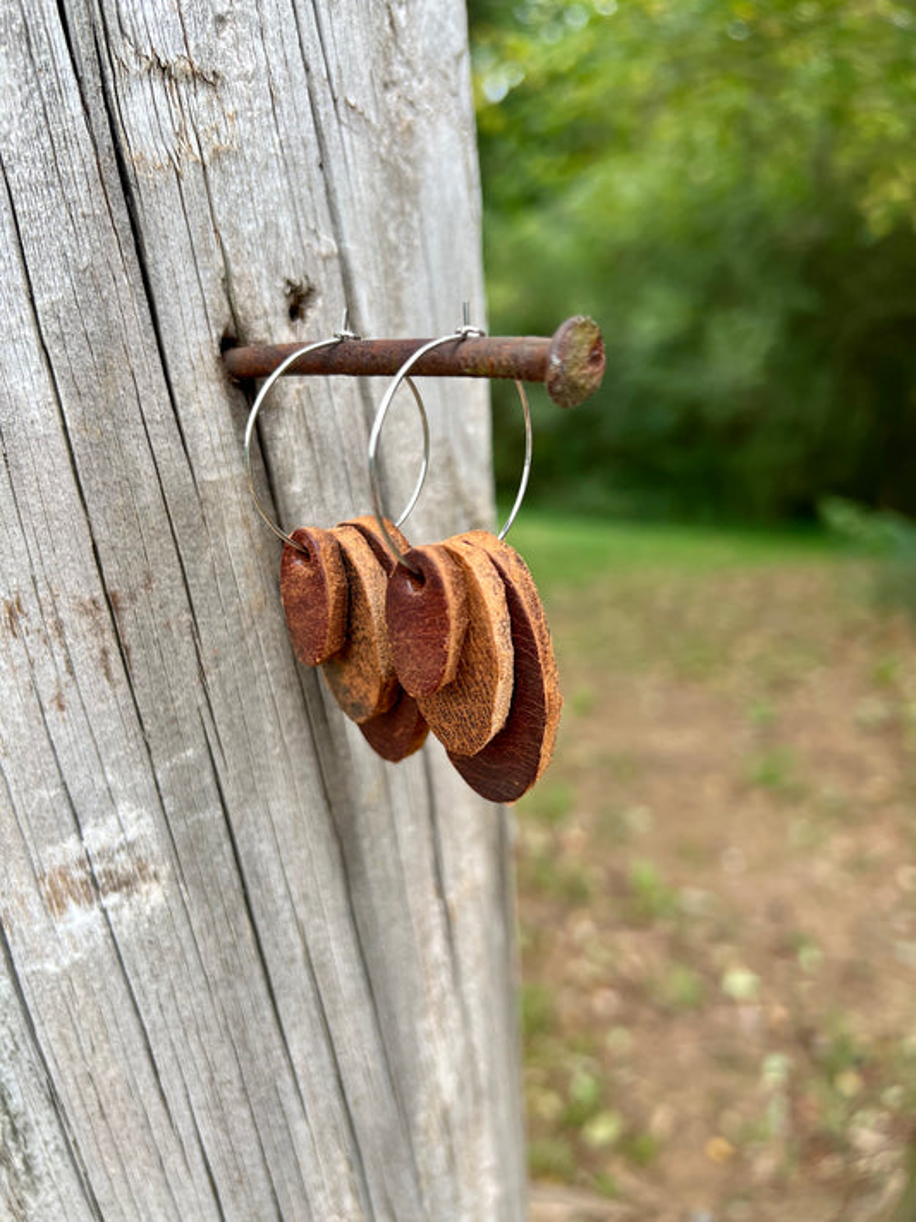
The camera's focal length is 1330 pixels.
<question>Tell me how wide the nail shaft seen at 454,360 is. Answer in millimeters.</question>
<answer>Somewhere near 6mm.</answer>
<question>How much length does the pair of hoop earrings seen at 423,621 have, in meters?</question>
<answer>Approximately 0.074m.</answer>
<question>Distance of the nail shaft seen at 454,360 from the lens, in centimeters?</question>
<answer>Somewhere near 19.0cm.</answer>
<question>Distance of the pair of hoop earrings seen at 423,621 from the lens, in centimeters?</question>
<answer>Looks like 19.2cm.</answer>
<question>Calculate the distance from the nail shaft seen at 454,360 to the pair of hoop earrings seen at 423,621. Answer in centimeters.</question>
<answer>Roughly 3.8cm in a straight line.</answer>
